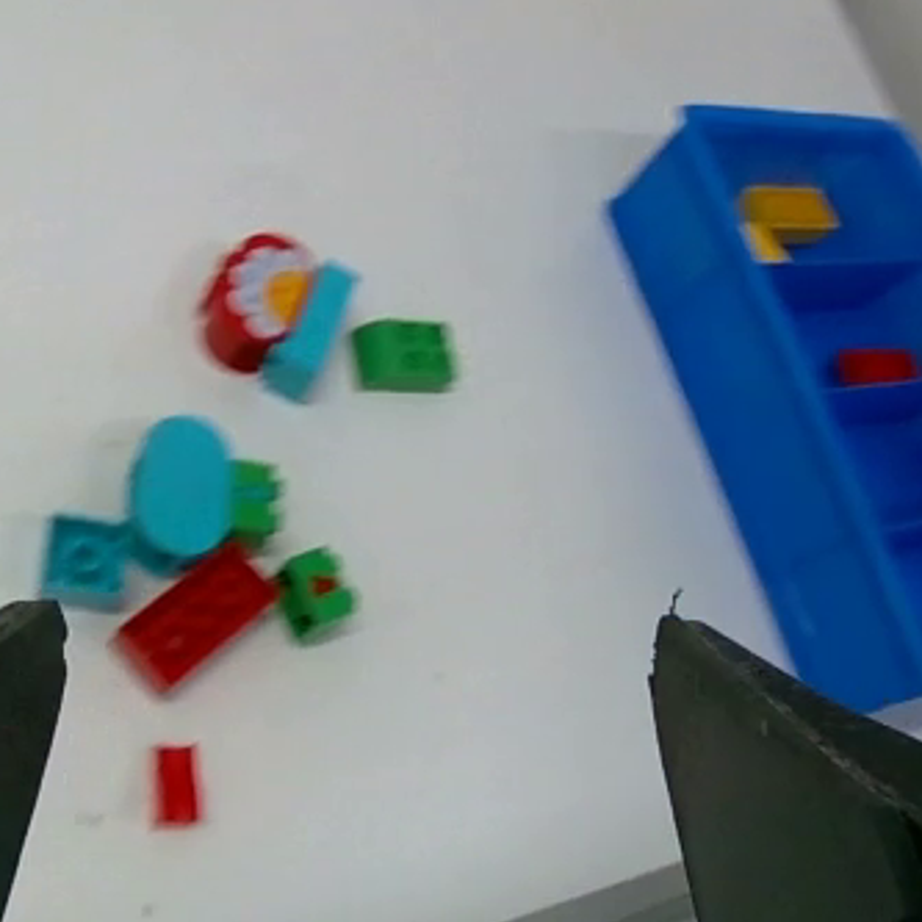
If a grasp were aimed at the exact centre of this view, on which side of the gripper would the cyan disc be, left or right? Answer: left
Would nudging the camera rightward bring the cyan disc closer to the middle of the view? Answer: no
